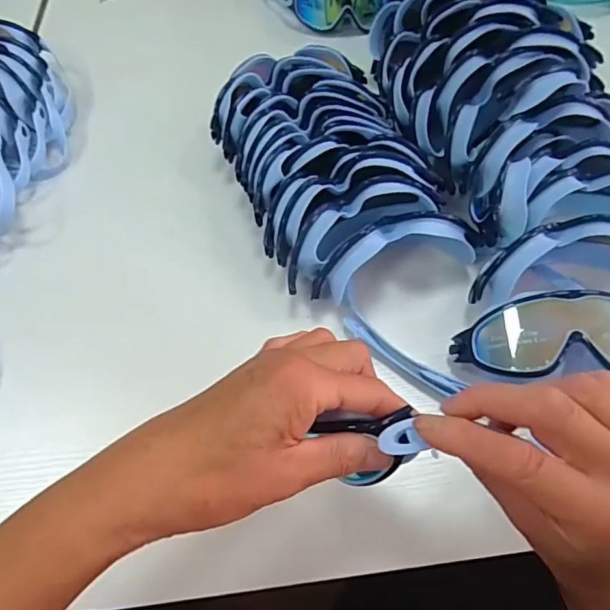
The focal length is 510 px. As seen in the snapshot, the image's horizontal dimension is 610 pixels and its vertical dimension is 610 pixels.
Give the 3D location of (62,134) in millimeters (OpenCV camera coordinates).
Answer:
(-259, -182, 556)

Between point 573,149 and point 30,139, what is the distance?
1.738 ft

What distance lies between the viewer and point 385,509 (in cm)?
33.7

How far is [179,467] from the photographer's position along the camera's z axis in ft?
0.684

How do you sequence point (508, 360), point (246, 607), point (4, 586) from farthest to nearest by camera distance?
point (246, 607), point (508, 360), point (4, 586)

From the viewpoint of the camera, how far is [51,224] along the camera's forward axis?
1.672 feet

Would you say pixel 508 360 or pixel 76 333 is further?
pixel 76 333

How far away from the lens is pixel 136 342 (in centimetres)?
45.7

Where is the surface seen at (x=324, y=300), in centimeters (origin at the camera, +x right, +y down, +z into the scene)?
(1.7, -0.4, 42.8)

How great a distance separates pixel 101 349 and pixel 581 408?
14.96 inches

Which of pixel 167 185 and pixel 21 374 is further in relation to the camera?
pixel 167 185

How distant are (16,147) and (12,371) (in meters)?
0.241

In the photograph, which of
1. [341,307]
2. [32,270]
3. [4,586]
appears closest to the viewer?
[4,586]

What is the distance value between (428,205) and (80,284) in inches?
12.52

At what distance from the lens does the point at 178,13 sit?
0.722 metres

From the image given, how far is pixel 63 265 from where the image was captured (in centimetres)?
48.0

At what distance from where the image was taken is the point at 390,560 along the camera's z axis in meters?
0.327

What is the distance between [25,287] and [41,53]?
33.5cm

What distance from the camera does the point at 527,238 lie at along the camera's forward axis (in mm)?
386

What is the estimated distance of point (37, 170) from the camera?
1.756 ft

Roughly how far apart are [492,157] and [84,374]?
15.29 inches

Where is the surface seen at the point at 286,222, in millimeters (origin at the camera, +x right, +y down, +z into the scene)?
(-15, -68, 421)

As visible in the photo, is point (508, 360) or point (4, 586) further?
point (508, 360)
